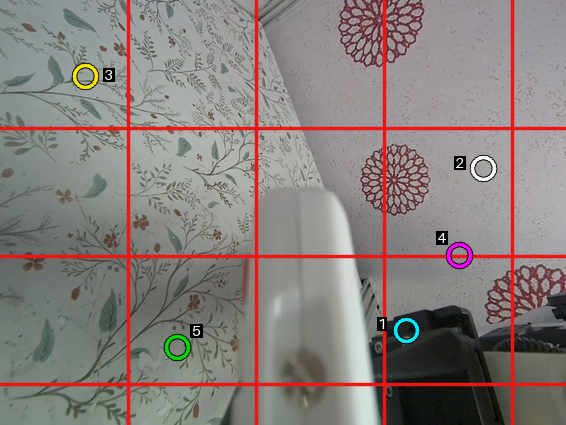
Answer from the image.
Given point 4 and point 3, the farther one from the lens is point 4.
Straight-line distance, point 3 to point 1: 37 cm.
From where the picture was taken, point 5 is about 31 cm away.
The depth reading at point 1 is 22 cm.
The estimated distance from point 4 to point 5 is 68 cm.
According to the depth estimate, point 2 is 67 cm from the camera.
